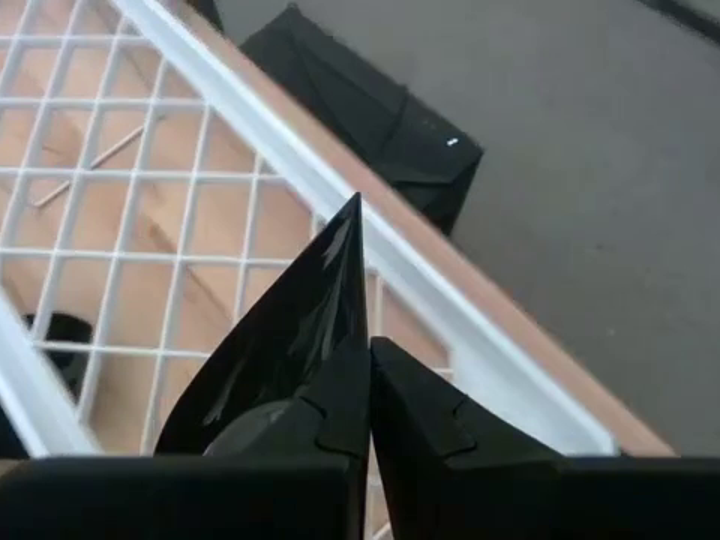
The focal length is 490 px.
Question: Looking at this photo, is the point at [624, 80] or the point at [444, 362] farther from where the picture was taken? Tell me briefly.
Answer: I think the point at [624, 80].

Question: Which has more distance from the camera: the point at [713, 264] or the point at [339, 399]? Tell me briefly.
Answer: The point at [713, 264] lies farther out.

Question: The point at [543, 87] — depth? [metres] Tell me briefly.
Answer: The camera is 1.33 meters from the point at [543, 87].

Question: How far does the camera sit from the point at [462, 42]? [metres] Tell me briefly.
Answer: 1.38 meters.

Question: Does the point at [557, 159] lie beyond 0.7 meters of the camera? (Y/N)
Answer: Y

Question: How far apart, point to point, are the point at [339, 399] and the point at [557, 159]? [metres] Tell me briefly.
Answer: My estimate is 1.32 meters.

